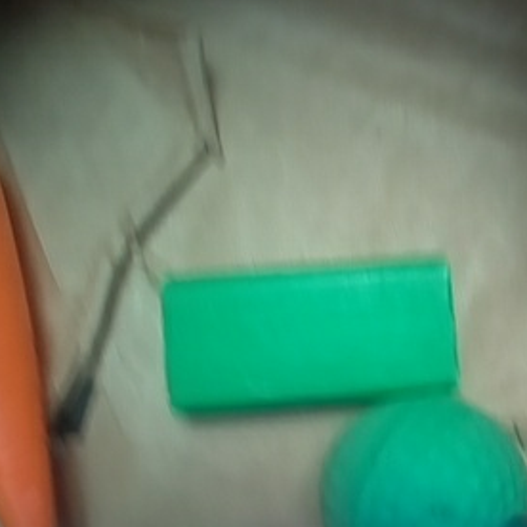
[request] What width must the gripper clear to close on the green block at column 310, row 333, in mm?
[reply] Somewhere near 30 mm.
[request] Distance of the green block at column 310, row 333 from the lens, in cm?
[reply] I'd estimate 13.2 cm.
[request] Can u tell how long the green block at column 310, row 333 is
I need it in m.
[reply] My estimate is 0.061 m.
